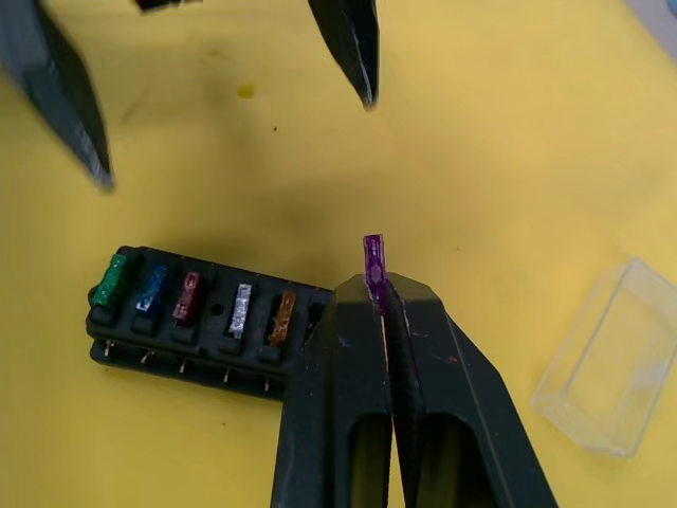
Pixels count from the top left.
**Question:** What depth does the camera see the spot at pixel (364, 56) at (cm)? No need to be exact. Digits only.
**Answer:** 12

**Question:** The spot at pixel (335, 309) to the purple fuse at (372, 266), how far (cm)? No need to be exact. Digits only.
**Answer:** 2

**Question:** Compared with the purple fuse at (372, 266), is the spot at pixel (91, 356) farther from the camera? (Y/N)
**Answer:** Y

